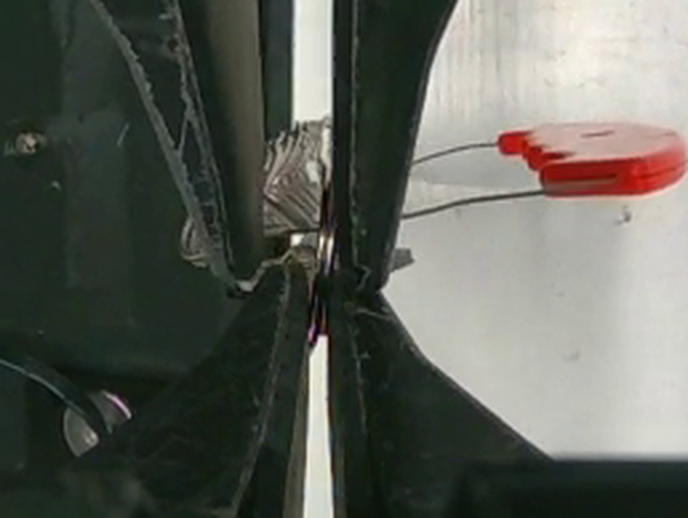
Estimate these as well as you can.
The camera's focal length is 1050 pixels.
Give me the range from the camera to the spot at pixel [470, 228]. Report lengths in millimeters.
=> 329 millimeters.
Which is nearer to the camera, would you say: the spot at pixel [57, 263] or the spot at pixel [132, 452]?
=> The spot at pixel [132, 452].
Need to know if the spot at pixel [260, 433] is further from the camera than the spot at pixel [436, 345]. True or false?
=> False.
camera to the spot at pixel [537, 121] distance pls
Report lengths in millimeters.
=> 316 millimeters.
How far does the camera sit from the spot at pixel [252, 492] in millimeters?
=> 75 millimeters.
